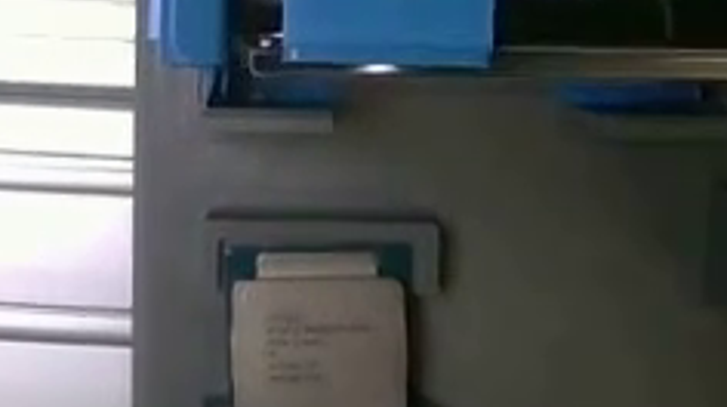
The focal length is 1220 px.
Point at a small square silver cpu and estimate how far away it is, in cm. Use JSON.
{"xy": [312, 340], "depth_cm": 29.3}
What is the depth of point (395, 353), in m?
0.29
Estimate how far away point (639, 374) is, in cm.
30.4
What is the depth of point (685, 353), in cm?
30.3
